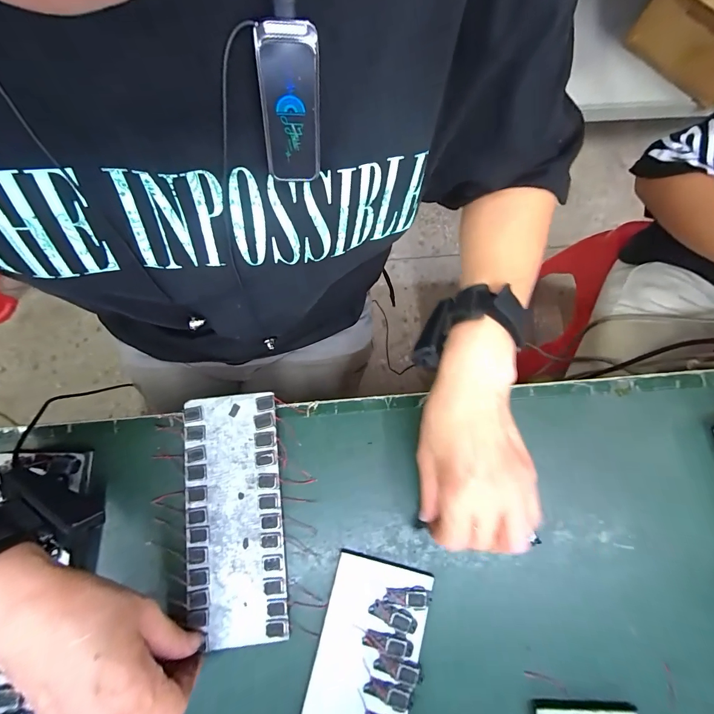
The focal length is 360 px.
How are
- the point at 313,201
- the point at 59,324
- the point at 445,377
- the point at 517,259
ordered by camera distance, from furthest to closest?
1. the point at 59,324
2. the point at 517,259
3. the point at 445,377
4. the point at 313,201

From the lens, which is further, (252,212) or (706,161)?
(706,161)

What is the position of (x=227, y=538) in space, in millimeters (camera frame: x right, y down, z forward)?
(-109, 154, 302)

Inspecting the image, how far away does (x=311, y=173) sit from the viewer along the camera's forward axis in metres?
0.19

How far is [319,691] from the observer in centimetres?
27.9

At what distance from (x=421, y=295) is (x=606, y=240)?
0.49 metres

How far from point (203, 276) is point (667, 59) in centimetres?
140.6

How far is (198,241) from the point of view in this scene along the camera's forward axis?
0.22 meters

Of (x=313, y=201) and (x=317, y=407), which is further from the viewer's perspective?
(x=317, y=407)

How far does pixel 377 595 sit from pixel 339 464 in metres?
0.11

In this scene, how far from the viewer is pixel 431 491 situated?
10.98 inches

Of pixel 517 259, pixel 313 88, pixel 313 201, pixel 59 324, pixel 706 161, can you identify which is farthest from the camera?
pixel 59 324

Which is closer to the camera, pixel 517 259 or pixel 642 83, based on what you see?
pixel 517 259

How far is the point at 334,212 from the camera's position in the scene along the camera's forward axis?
220 millimetres

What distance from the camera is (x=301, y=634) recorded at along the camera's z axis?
0.30 m

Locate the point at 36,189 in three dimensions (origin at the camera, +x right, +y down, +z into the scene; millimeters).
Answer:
(-157, -82, 174)

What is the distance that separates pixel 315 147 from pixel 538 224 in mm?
211

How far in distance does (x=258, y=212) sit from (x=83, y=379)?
1.09 m

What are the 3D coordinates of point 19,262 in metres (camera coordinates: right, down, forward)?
(-0.186, -0.052, 0.196)

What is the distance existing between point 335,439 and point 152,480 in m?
0.16

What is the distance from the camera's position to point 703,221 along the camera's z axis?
412 millimetres

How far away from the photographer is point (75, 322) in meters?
1.05

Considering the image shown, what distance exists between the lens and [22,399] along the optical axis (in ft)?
3.35
